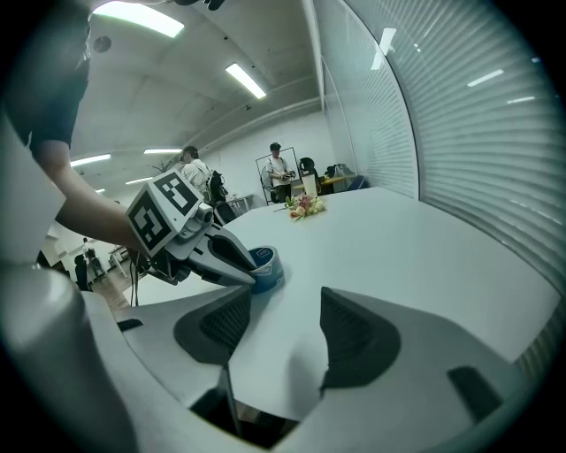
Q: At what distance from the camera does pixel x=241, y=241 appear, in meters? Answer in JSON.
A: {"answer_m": 0.465}
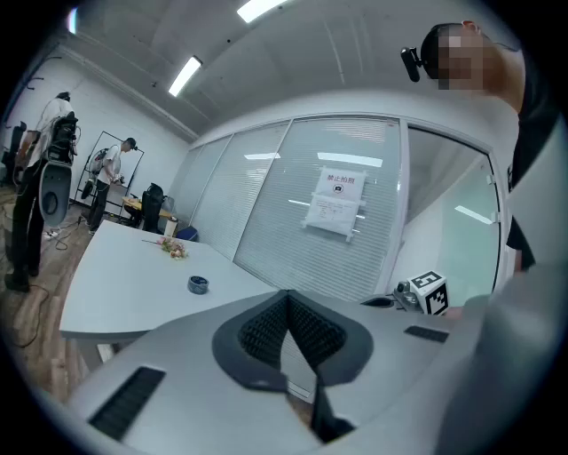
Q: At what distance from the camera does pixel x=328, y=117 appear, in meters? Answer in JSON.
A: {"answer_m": 1.090}
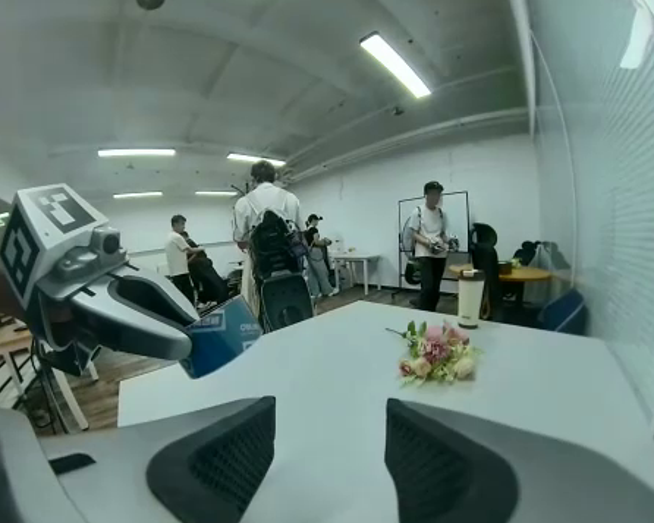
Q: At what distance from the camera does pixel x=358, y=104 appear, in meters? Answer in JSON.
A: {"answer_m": 3.770}
